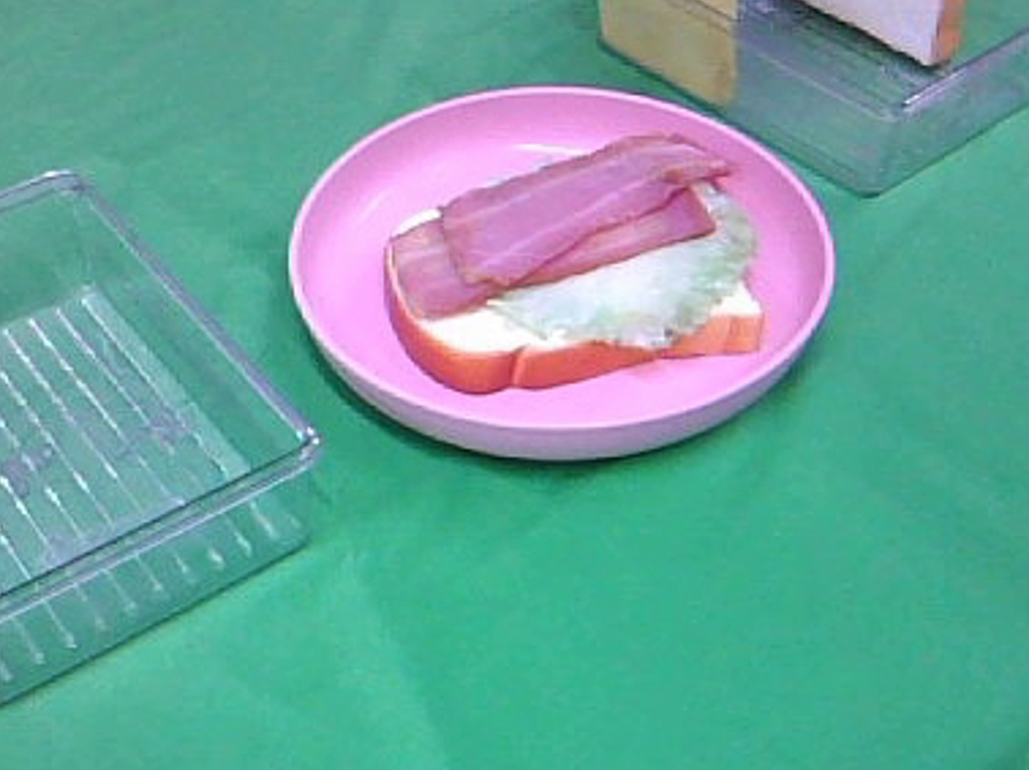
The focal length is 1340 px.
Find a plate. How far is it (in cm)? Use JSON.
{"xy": [469, 140], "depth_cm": 58.6}
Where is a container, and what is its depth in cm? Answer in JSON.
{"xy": [63, 463], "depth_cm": 49.4}
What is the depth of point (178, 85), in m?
0.660
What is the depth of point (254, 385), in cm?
45.3
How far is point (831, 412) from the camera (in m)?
0.504
